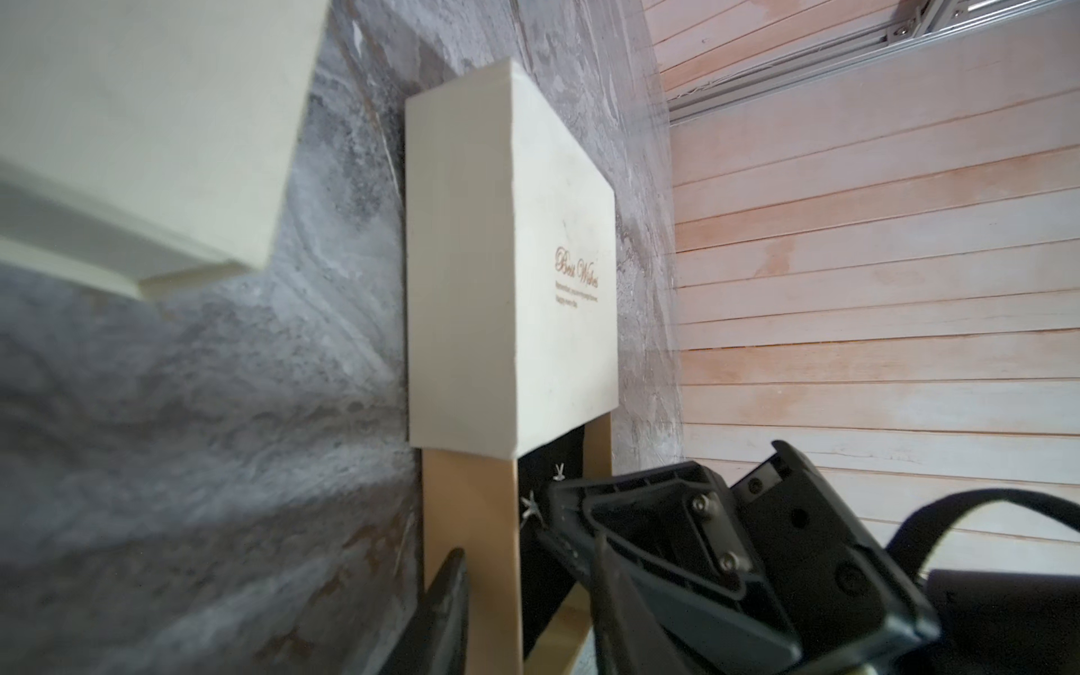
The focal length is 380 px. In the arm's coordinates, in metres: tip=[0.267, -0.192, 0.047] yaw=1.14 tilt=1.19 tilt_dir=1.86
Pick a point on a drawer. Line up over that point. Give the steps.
Drawer: at (470, 526)
Where the gripper would land: (435, 541)
Error right in the picture ~ -0.008 m (as if seen from straight overhead; perspective puts the point's pixel right of the landing spot)
Error up in the picture ~ 0.007 m
Picture right, in the arm's axes = (cos(yaw), sin(yaw)) = (cos(1.14), sin(1.14)) = (0.418, 0.909)
Picture up, in the arm's axes = (-sin(yaw), cos(yaw)) = (-0.909, 0.418)
Move = error right * picture right + error up * picture up = -0.008 * (0.418, 0.909) + 0.007 * (-0.909, 0.418) = (-0.010, -0.004) m
Target = tip + move = (0.267, -0.192) + (-0.010, -0.004) = (0.257, -0.196) m
Distance to move = sqrt((-0.010)**2 + (-0.004)**2) = 0.011 m
Already lined up (within 0.02 m)? 0.011 < 0.02, so yes
